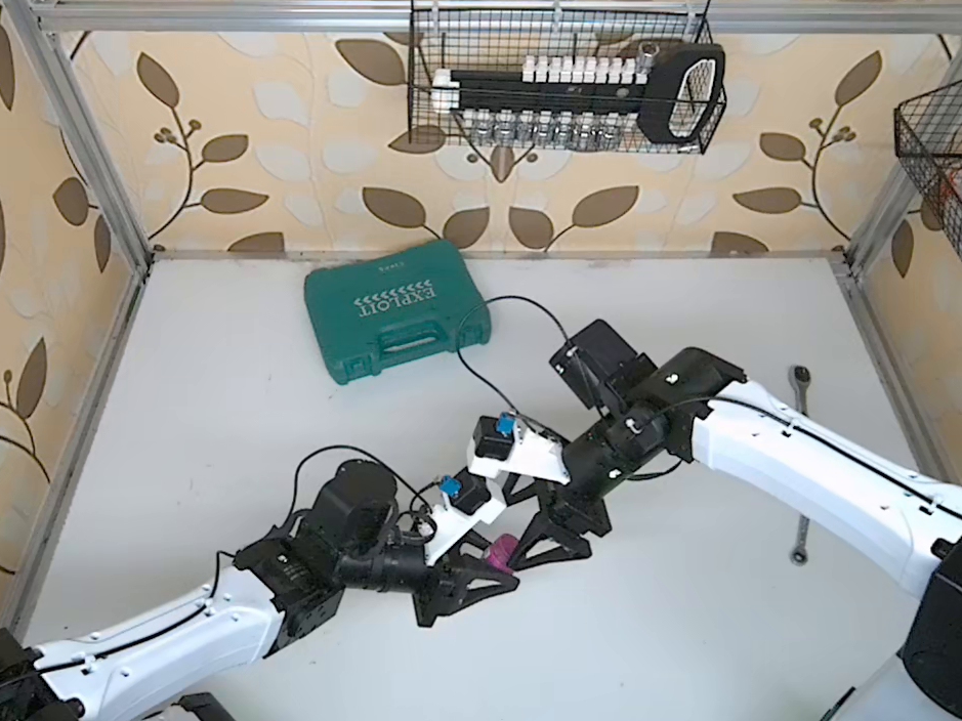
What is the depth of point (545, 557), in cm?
70.1
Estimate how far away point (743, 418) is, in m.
0.552
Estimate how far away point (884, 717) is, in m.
0.569
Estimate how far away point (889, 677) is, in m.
0.536
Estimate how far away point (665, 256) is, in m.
1.256
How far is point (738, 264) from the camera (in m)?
1.232
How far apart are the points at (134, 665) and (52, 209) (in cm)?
76.0
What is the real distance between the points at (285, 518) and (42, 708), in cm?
24.9
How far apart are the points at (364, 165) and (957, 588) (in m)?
0.913
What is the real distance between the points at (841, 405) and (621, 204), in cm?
43.3
